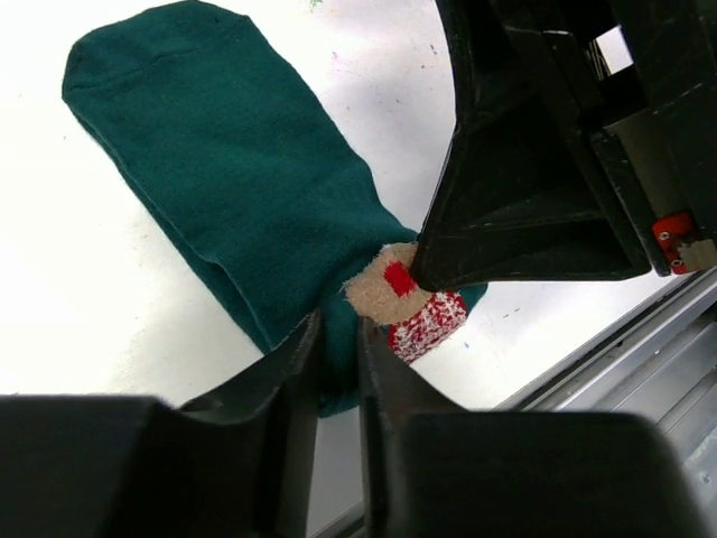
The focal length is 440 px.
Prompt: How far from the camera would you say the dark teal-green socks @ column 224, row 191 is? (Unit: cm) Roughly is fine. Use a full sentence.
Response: Relative to the camera, the dark teal-green socks @ column 224, row 191 sits at a depth of 17 cm.

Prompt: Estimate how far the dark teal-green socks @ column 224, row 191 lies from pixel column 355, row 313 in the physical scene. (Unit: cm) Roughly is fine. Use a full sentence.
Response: The vector from pixel column 355, row 313 to the dark teal-green socks @ column 224, row 191 has a length of 7 cm.

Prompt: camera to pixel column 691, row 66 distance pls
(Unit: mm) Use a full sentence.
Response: The estimated depth of pixel column 691, row 66 from the camera is 76 mm.

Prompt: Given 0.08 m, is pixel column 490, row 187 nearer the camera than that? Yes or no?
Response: no

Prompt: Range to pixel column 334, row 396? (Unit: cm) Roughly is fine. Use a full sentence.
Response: The depth of pixel column 334, row 396 is 15 cm.

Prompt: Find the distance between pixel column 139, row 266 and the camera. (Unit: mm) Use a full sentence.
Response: Along the camera's viewing axis, pixel column 139, row 266 is 154 mm out.

